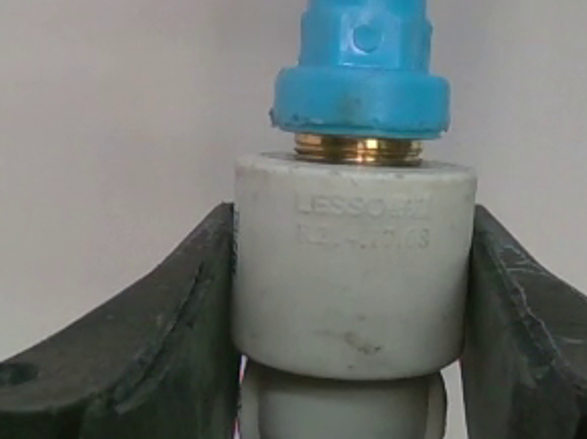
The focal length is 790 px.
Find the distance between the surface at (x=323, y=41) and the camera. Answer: 11.4 centimetres
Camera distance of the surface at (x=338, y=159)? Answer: 11.3 centimetres
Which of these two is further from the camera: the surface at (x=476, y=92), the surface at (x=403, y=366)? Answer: the surface at (x=476, y=92)
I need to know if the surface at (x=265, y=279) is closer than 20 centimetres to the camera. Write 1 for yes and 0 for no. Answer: 1
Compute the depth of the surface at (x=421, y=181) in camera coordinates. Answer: 10.9 centimetres
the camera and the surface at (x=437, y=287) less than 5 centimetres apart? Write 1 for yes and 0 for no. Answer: 0
